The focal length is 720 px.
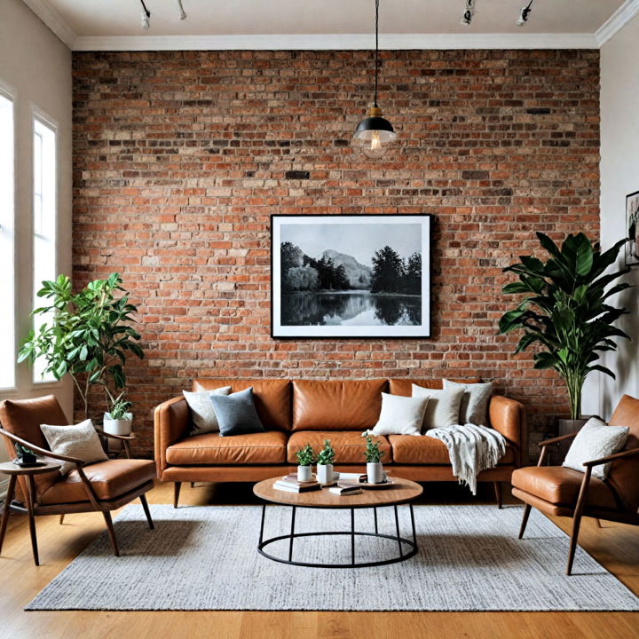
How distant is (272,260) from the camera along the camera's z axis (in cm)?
661

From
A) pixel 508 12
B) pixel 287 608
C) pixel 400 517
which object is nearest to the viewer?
pixel 287 608

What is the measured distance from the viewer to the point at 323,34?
6.53 m

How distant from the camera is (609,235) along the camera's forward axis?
6367 millimetres

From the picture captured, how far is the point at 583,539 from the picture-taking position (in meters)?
4.62

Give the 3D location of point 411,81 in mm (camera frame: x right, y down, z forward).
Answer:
(846, -2196, 6605)

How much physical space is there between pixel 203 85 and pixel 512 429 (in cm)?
410

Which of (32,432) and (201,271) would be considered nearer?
(32,432)

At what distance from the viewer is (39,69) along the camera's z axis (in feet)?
19.6

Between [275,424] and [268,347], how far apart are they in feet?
2.58

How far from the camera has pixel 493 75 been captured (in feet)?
21.7

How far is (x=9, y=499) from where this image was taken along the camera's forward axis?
164 inches

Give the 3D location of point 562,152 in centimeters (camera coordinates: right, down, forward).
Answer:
(223, -154, 659)

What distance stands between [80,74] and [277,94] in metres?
1.84

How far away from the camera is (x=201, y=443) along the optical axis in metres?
5.51

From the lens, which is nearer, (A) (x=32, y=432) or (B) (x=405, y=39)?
(A) (x=32, y=432)

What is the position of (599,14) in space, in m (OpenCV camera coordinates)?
(2.38, -2.60, 6.11)

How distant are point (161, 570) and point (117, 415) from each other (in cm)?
229

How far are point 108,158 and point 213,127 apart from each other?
102 centimetres

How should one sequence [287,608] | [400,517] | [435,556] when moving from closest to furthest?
[287,608] → [435,556] → [400,517]

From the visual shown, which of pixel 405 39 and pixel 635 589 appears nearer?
pixel 635 589

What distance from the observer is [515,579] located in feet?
12.6

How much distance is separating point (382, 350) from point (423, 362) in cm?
40
